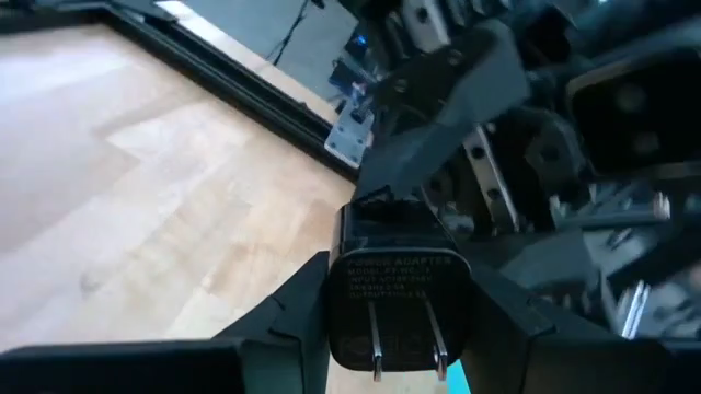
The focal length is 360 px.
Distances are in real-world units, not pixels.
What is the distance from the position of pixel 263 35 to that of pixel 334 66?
2.101 ft

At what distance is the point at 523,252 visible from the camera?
12.8cm

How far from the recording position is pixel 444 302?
0.262ft

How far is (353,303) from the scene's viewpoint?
3.14 inches

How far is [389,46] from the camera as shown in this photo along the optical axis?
162 mm

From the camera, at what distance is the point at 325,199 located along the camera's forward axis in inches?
15.30

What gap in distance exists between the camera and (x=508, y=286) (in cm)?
7.9

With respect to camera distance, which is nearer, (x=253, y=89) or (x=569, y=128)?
(x=569, y=128)

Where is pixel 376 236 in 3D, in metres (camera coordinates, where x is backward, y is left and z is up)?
(-0.083, -0.005, -0.008)

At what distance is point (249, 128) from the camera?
1.321 feet

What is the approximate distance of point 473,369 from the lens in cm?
8.0

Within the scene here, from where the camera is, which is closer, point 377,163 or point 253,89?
point 377,163

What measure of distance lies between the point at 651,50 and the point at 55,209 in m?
0.313

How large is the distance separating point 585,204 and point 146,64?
42.3 centimetres

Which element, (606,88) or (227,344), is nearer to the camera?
(227,344)

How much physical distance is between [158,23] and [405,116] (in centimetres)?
41.5

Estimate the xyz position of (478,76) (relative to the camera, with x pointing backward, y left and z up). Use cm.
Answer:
(-11.9, -4.2, 4.2)

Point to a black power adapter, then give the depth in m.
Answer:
(400, 296), 0.079 m
